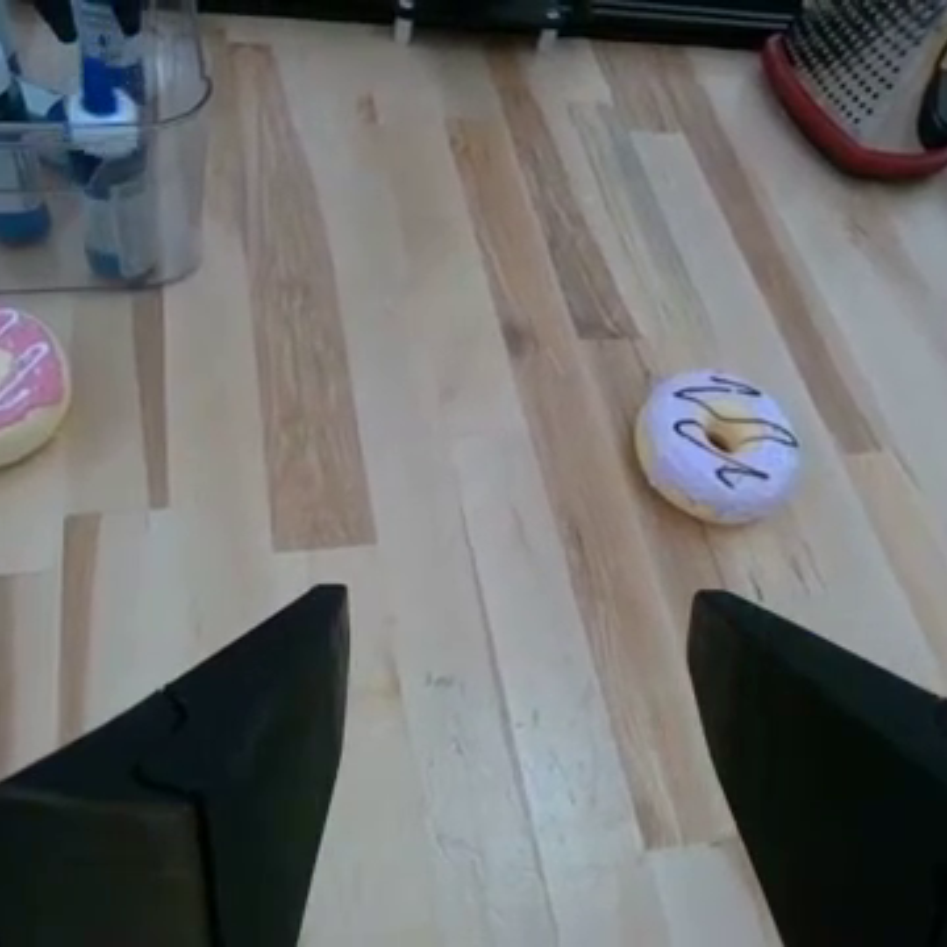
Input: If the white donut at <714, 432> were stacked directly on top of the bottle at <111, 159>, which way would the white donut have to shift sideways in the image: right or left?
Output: left
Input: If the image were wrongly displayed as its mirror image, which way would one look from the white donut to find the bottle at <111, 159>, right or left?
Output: right
